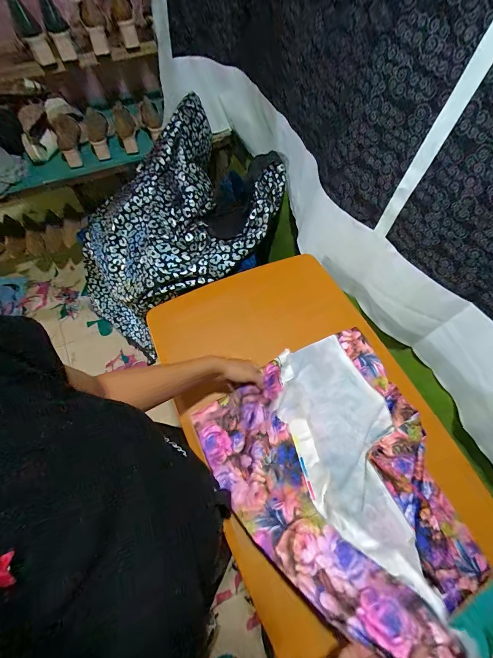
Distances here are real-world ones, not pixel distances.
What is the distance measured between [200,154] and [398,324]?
87.6 cm

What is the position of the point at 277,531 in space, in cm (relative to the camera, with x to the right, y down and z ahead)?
(4.8, 31.4, 45.4)

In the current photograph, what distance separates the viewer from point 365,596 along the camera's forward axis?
0.389m

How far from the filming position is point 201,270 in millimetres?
889

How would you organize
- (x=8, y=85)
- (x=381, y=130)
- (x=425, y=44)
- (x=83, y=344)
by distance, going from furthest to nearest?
1. (x=83, y=344)
2. (x=8, y=85)
3. (x=381, y=130)
4. (x=425, y=44)

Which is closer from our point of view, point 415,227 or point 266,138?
point 415,227

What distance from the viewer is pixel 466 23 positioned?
0.381 meters

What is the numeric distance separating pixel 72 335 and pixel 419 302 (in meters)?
1.504

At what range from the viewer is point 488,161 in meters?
0.425

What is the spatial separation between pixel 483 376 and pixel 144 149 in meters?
1.270

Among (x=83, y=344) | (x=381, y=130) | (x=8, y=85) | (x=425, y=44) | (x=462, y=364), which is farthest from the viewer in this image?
(x=83, y=344)

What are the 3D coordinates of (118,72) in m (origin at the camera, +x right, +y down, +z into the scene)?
(-0.471, -0.940, 1.077)

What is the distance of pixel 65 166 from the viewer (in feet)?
3.646

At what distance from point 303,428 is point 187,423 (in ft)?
0.748

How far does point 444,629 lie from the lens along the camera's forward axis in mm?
350

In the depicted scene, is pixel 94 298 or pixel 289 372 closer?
pixel 289 372

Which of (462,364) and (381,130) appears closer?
(381,130)

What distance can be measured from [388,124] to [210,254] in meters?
0.557

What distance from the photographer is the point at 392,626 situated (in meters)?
0.364

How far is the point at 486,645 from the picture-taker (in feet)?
1.830

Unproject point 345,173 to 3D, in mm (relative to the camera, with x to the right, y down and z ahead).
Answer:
(217, -340, 642)

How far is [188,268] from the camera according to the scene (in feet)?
2.906

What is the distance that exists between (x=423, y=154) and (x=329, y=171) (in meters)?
0.225
